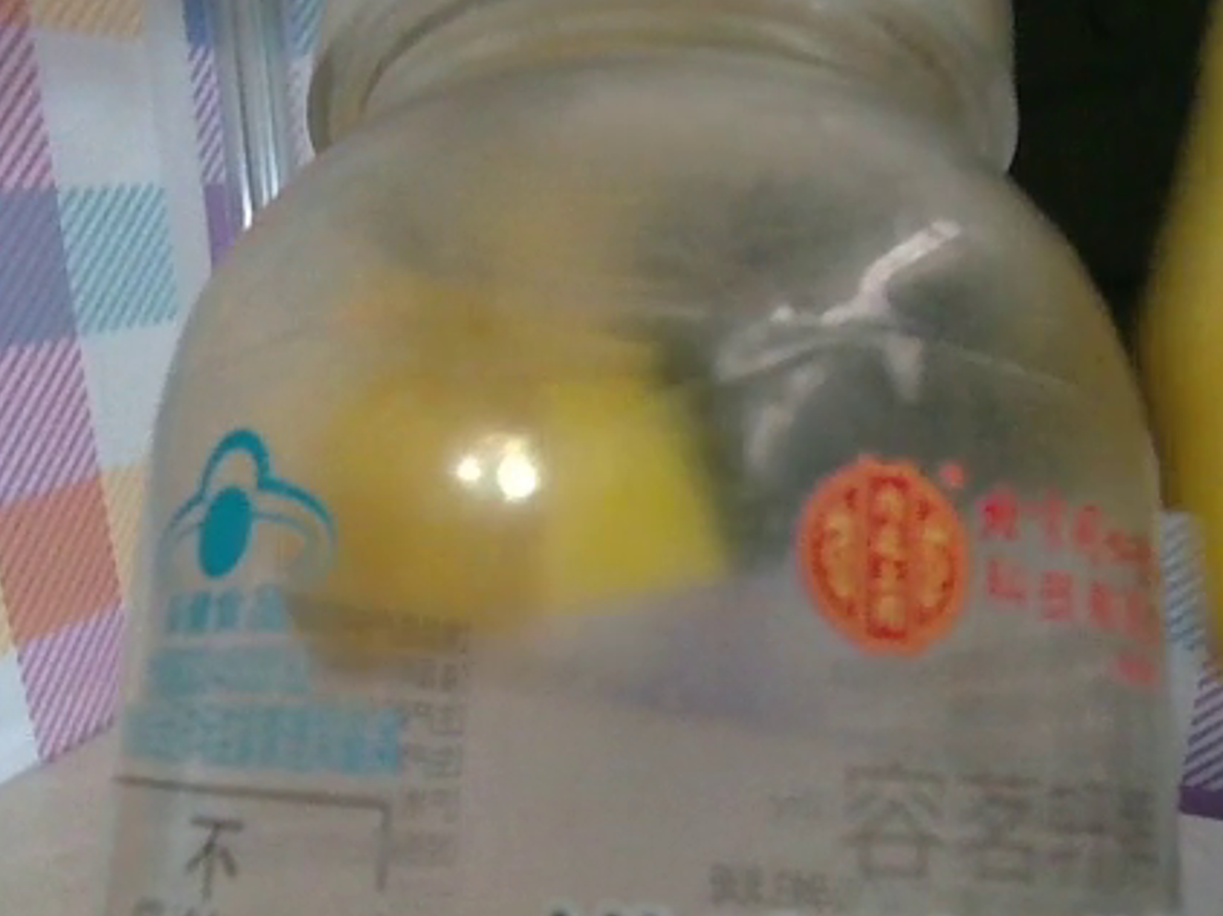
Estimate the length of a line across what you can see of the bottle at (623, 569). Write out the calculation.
Real size ≈ 5.1 cm
Endpoints: (143, 569), (1152, 569)
Apparent size = 1152 − 143 = 1009 px
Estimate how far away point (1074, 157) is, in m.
0.110
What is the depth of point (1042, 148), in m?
0.111
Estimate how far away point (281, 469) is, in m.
0.053
